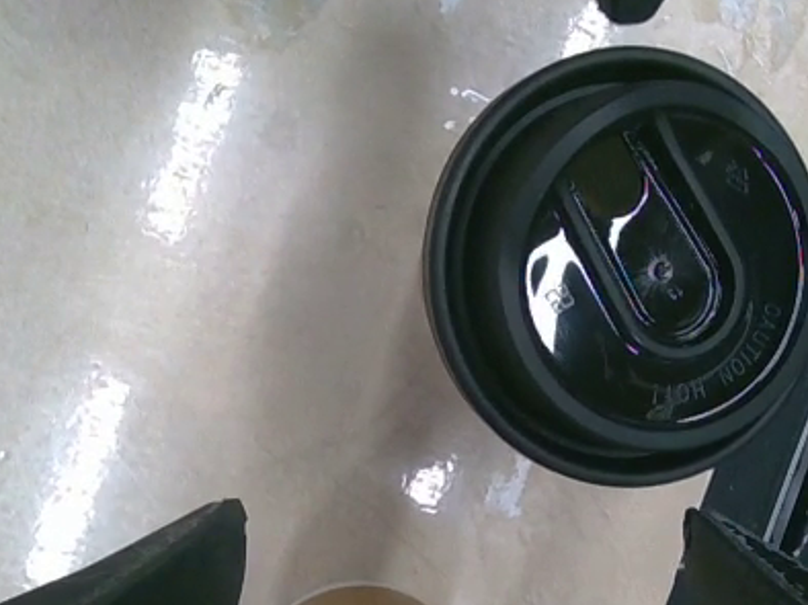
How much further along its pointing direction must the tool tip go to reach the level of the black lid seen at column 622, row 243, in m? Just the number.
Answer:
0.043
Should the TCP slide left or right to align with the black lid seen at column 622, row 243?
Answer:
right
